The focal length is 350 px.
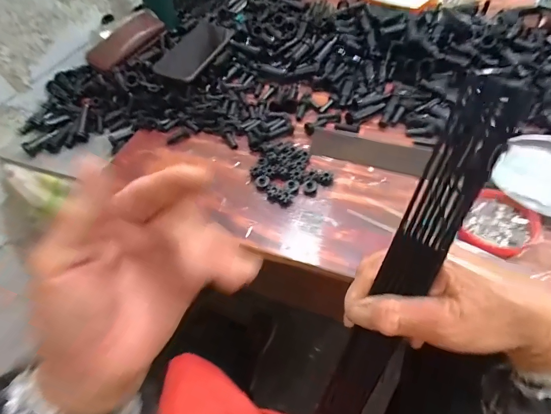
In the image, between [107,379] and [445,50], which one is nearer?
[107,379]

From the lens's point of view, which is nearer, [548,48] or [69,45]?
[548,48]

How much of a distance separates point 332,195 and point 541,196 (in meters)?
0.25

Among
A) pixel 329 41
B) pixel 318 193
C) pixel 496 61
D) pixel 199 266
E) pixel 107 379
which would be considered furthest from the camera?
pixel 329 41

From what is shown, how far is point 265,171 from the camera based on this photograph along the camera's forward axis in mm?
480

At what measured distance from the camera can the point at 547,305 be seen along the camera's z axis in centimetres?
19.7

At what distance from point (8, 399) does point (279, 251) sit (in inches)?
10.80

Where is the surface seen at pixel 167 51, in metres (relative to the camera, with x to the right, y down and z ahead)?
(-0.201, -0.288, 0.644)

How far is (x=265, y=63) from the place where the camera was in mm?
649

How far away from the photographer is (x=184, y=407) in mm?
468

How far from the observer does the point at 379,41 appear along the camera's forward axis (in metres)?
0.63

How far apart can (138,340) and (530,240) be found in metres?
0.41

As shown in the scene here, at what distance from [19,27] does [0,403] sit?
0.64 meters

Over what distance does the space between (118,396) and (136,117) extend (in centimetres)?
50.4

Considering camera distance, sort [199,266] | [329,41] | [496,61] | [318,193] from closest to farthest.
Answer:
[199,266] → [318,193] → [496,61] → [329,41]

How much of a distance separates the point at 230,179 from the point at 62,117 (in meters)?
0.37

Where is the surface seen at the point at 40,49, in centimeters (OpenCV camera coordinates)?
(-43.5, -29.2, 64.5)

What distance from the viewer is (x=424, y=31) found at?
62.1 cm

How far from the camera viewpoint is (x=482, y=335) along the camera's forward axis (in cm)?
19.6

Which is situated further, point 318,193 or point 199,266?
point 318,193

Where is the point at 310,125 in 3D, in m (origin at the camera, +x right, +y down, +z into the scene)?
(0.052, -0.122, 0.523)

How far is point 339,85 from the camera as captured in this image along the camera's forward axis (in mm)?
590

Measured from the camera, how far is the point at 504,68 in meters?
0.53
